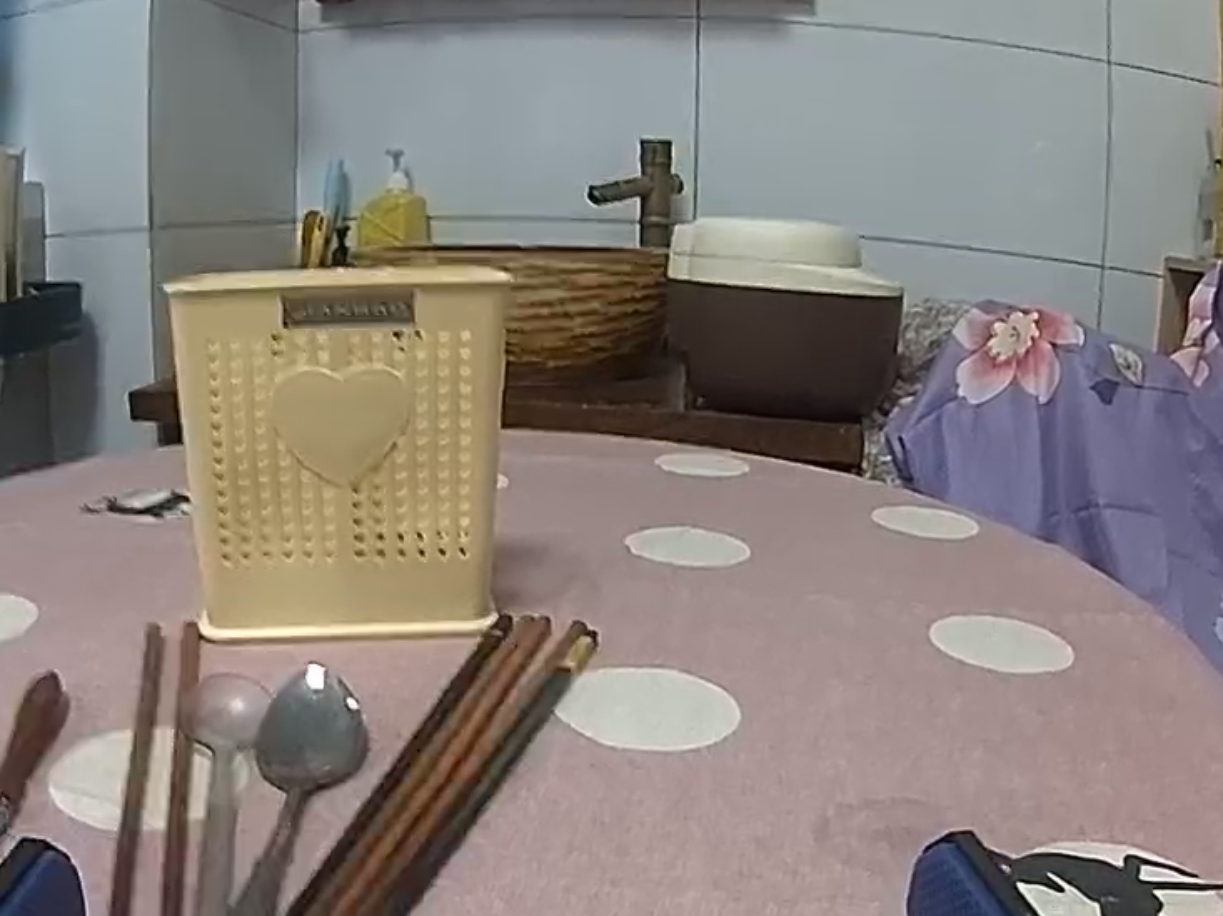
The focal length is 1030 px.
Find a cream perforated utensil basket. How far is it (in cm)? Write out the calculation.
Pixel: (337, 404)
Opposite edges: (337, 269), (343, 636)
Size in the image = sqrt((343 - 337)**2 + (636 - 269)**2) = 367 px
Actual size ~ 15.7 cm
Depth = focal length * actual size / size in the image = 1030 * 15.7 / 367 = 44.1 cm
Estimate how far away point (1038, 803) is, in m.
0.307
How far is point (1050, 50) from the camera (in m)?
1.141
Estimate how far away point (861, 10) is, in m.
1.195
